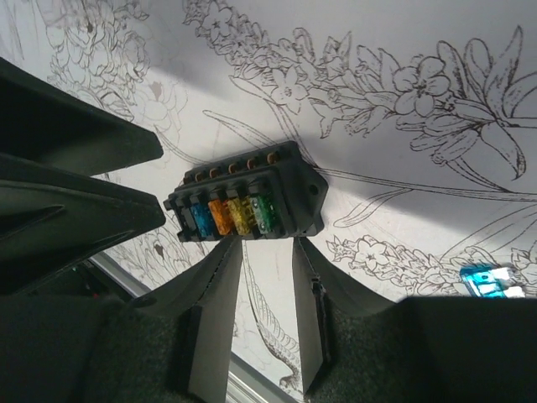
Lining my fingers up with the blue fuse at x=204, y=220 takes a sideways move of 1.3in left.
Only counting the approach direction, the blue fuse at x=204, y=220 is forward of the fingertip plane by 1.3in.
